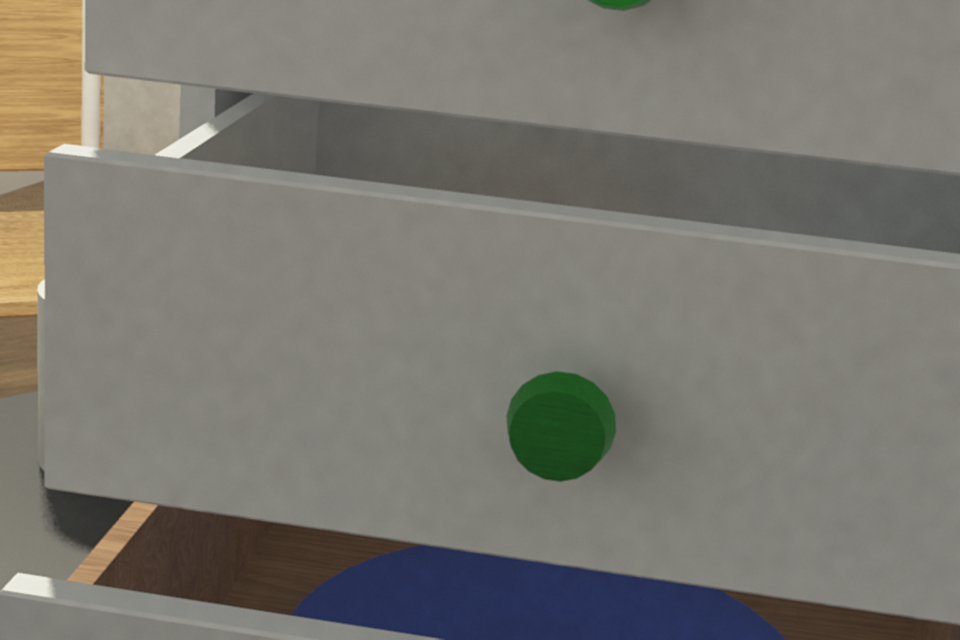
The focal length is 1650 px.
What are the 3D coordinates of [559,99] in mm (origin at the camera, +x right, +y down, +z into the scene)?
(21, -58, 436)

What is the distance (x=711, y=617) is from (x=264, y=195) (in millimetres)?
293

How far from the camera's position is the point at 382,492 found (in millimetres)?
449

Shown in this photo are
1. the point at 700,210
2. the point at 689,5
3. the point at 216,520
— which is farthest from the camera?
the point at 700,210

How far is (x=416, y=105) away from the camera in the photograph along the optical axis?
443 millimetres

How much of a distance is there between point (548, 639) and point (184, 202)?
0.266 meters

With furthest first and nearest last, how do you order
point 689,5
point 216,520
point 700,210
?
point 700,210, point 216,520, point 689,5

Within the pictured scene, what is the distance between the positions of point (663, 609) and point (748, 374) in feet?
0.789

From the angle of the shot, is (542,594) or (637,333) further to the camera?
(542,594)

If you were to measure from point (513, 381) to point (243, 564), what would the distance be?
0.265 m

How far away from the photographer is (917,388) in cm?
41.6

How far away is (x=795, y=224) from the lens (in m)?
0.671

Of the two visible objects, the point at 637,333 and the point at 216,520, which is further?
the point at 216,520

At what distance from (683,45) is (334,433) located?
0.455 ft

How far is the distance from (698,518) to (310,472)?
0.347 ft

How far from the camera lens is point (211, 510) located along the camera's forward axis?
0.459 metres

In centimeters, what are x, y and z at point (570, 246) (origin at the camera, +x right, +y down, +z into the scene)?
(2.3, -1.9, 41.9)

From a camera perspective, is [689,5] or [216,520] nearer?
[689,5]

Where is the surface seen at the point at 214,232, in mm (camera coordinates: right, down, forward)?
(-70, -23, 433)

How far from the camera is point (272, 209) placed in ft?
1.406

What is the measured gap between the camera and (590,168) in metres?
0.678

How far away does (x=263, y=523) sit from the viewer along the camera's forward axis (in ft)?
2.255

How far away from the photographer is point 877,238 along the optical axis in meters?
0.668
